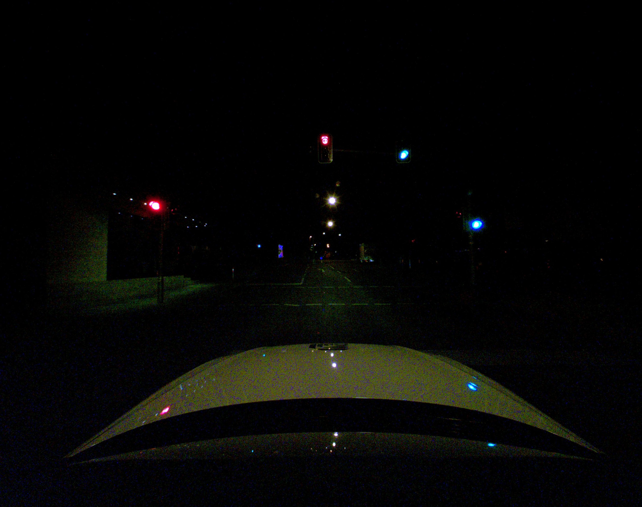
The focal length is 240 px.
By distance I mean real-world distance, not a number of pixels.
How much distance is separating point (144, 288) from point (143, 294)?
0.21 metres

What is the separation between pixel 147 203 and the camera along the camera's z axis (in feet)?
25.0

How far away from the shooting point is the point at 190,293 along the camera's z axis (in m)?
9.38

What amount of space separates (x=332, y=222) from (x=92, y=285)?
43.5 meters

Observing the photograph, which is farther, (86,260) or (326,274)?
(326,274)

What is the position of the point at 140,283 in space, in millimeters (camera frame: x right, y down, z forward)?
(-6620, 1098, 8611)

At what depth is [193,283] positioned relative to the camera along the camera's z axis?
11.8 meters

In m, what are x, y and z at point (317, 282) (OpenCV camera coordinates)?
(-0.46, 1.65, 13.05)

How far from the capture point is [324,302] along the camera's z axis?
760 cm

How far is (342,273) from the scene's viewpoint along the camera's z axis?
19.5 metres

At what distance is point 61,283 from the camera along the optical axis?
6.08 m

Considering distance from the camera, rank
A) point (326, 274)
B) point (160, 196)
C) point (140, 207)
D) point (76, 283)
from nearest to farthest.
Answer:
point (76, 283) → point (140, 207) → point (160, 196) → point (326, 274)

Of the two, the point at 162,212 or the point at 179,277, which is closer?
the point at 162,212

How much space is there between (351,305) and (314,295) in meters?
2.28

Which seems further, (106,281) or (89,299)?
(106,281)

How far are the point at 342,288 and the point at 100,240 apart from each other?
8514 mm

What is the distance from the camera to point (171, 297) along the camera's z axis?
8.49 metres

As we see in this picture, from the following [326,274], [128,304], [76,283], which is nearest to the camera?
[76,283]

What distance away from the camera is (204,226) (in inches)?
482

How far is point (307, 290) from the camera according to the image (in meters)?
10.3

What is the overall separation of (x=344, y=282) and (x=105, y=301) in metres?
9.74

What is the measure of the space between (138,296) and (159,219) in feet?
10.1

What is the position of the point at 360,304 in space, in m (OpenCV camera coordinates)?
(1.04, 1.55, 7.23)
